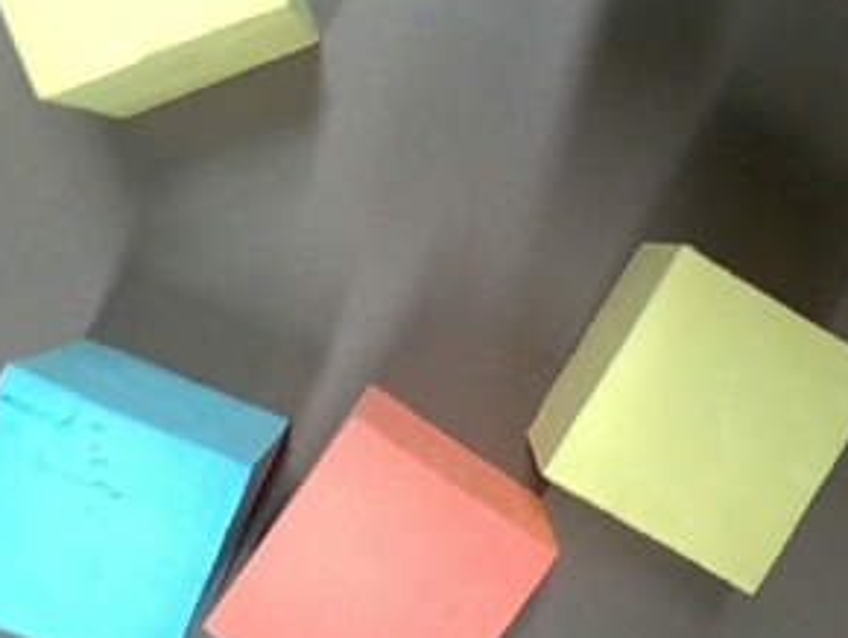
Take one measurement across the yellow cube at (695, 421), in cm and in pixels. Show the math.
Physical span ~ 6.4 cm
Edge pixels: (631, 528), (771, 298)
Apparent span = sqrt((771 - 631)**2 + (528 - 298)**2) = 269 px
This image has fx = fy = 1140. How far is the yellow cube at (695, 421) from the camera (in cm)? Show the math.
Depth = focal length * physical span / apparent span = 1140 * 6.4 / 269 = 27.1 cm
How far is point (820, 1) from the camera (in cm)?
31.9
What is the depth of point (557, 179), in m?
0.320
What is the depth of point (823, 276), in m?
0.327
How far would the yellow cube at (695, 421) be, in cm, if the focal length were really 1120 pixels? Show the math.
Depth = focal length * physical span / apparent span = 1120 * 6.4 / 269 = 26.6 cm
